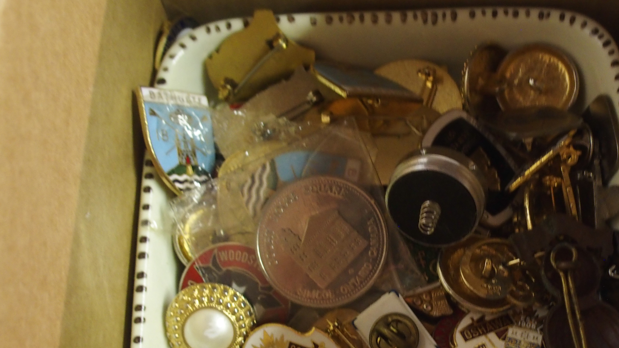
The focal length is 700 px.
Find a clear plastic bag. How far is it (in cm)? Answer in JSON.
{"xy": [274, 174], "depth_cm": 18.2}
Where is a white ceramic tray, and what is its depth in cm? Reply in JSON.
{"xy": [361, 40], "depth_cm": 18.7}
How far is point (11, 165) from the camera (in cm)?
13.1
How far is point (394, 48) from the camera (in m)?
0.189
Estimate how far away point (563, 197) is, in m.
0.171
